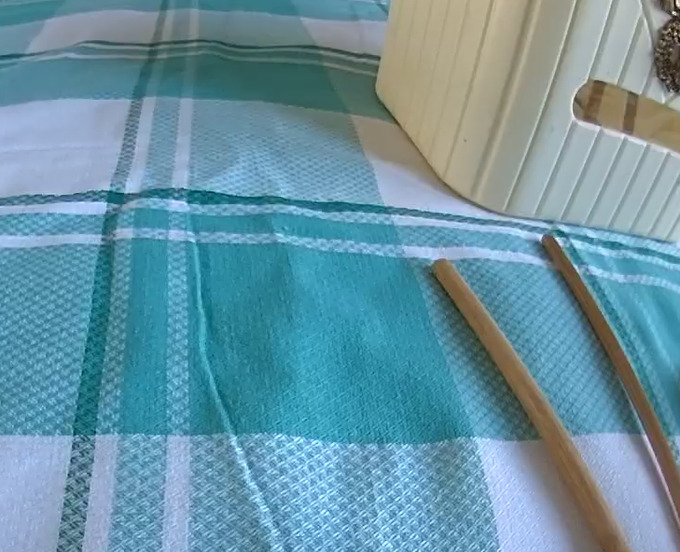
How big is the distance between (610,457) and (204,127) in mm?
192

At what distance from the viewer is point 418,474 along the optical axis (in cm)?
12.9

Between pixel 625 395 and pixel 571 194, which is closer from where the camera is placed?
pixel 625 395

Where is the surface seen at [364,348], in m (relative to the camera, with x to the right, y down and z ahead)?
(0.007, 0.019, 0.155)

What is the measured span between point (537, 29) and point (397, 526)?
166mm

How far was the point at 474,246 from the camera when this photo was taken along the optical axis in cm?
20.5

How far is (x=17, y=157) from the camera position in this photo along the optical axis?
198 mm

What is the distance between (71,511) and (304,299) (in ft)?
0.28

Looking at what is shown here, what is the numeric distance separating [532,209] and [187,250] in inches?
5.56

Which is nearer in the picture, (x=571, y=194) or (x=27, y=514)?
(x=27, y=514)

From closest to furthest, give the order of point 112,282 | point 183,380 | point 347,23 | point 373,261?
point 183,380
point 112,282
point 373,261
point 347,23

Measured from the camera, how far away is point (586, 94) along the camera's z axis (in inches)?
7.91

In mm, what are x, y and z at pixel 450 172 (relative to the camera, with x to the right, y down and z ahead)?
(46, -44, 234)

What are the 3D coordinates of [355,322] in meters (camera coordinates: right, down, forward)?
(0.004, 0.013, 0.162)

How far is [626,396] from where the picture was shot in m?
0.17

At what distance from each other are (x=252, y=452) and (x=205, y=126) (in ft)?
0.51

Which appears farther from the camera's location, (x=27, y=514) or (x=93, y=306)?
(x=93, y=306)

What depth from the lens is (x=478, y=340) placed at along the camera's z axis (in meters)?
0.17

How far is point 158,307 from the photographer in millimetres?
150

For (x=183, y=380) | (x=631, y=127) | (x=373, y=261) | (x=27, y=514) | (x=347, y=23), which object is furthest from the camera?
(x=347, y=23)

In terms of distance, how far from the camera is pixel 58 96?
24.3cm

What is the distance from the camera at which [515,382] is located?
157 mm
